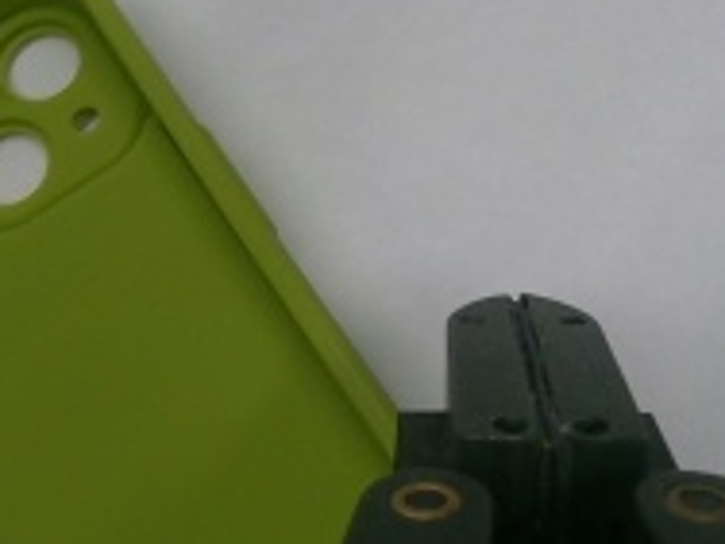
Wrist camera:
[INFO] camera depth of the spot at pixel <564, 198>: 12.5 centimetres
[INFO] nearest to cam (the spot at pixel <198, 534>|the spot at pixel <329, 79>): the spot at pixel <198, 534>
[INFO] depth reading for the spot at pixel <360, 391>: 10.4 centimetres
[INFO] distance camera to the spot at pixel <514, 202>: 12.6 centimetres
